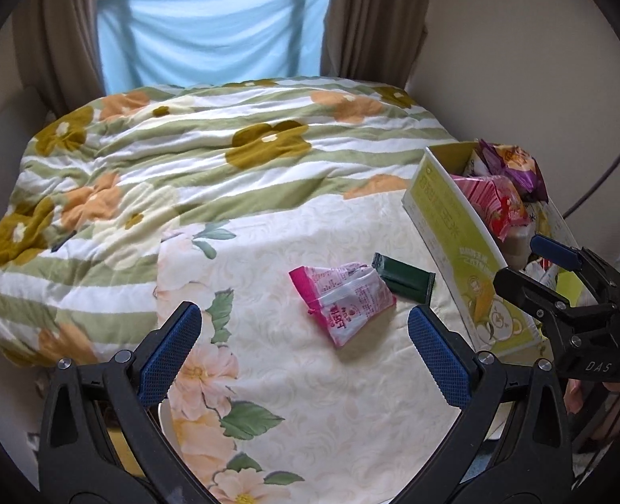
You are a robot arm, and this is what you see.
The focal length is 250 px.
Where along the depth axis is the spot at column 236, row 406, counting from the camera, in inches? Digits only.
9.0

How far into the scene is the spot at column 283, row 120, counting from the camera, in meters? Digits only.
0.765

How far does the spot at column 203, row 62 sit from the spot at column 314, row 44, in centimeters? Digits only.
62.2

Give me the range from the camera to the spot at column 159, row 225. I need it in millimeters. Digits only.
546

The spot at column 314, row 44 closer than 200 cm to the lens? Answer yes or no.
Yes

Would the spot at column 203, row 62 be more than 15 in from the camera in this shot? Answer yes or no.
Yes

